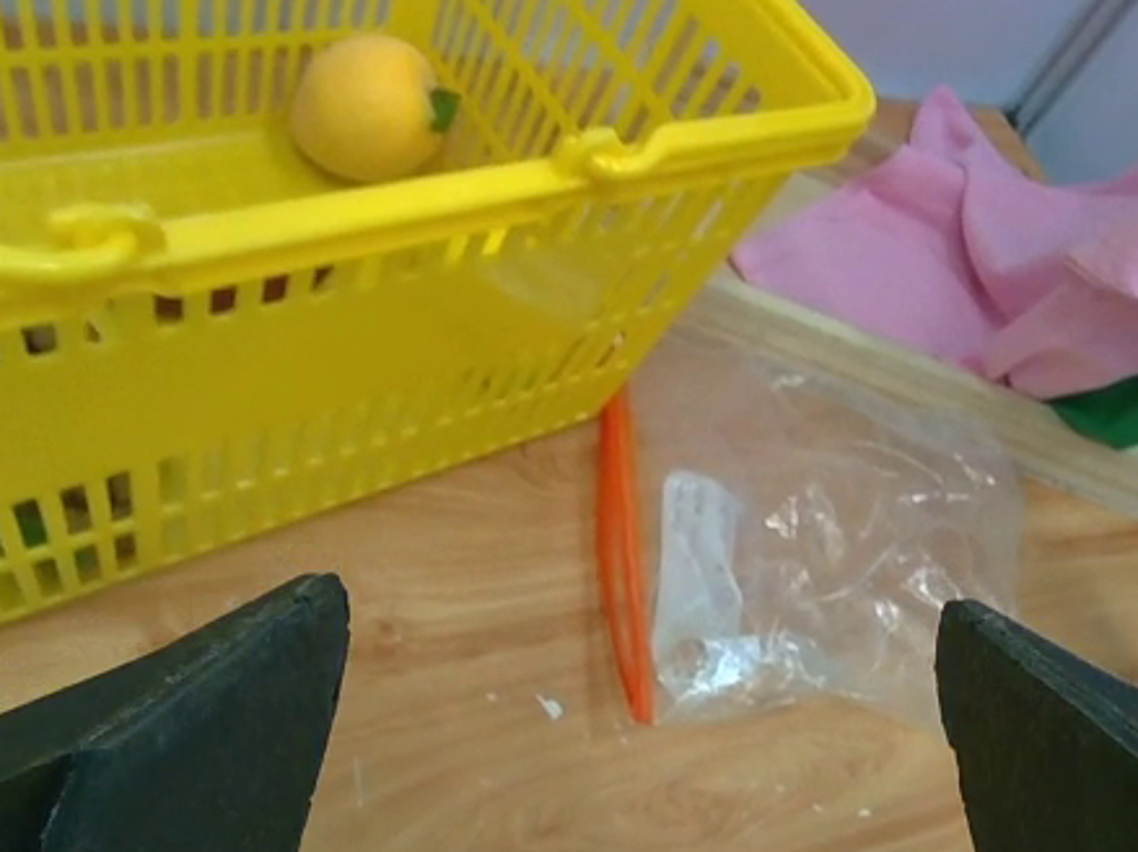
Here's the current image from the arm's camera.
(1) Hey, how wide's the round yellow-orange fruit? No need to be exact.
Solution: Close to 0.08 m.
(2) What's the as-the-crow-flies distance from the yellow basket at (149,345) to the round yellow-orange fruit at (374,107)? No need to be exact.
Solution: Around 0.30 m.
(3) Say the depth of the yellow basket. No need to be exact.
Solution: It's about 0.29 m away.
